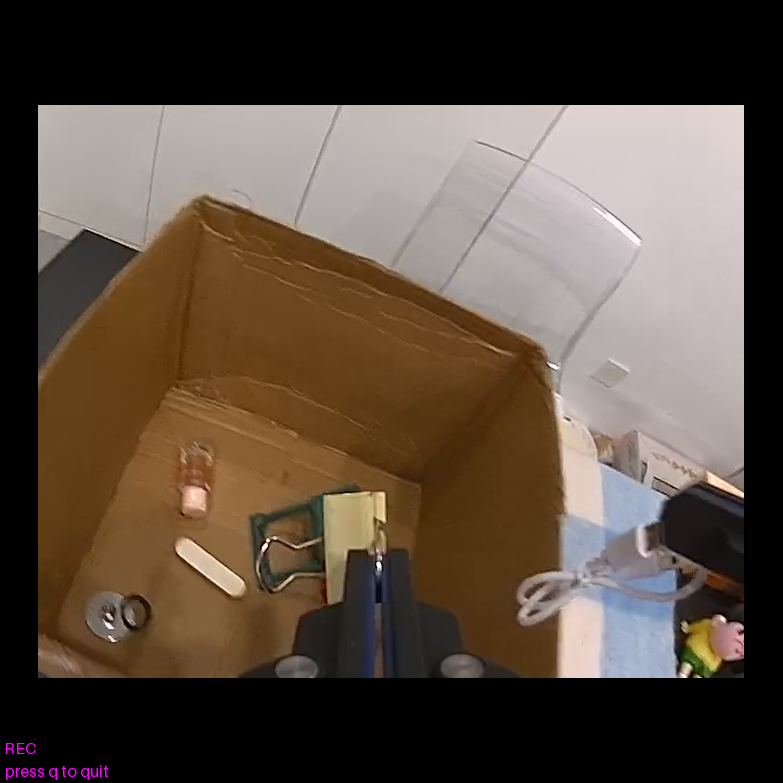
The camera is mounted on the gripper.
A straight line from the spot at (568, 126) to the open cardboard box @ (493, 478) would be 942 mm long.
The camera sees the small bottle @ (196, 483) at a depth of 402 mm.
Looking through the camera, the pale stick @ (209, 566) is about 376 mm away.
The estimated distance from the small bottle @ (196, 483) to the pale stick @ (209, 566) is 69 mm.
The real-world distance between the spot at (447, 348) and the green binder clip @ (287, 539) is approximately 204 mm.
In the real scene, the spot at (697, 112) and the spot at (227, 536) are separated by 1175 mm, point to point.
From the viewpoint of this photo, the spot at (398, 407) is 458 mm away.
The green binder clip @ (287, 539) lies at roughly 425 mm from the camera.
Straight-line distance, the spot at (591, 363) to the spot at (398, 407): 1184 mm.
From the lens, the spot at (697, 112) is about 882 mm away.
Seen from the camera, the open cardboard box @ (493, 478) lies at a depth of 374 mm.
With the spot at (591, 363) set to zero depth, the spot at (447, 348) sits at -1082 mm.
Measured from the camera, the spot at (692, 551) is 124 mm away.
